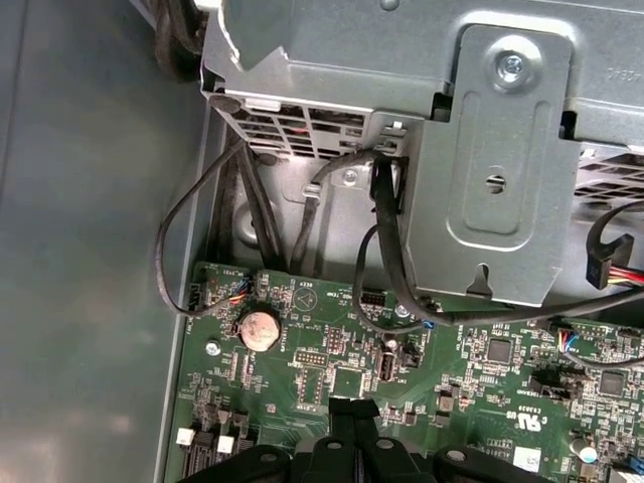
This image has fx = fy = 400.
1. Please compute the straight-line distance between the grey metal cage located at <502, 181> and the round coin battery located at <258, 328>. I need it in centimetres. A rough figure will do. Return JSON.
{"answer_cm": 13}
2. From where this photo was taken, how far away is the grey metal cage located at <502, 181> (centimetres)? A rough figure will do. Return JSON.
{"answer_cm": 12}
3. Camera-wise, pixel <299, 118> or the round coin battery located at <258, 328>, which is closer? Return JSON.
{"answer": "pixel <299, 118>"}
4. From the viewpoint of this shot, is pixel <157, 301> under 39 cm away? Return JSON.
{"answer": true}
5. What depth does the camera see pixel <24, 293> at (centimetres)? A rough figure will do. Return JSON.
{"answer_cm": 10}
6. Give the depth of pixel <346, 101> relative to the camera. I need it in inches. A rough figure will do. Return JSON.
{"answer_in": 5}
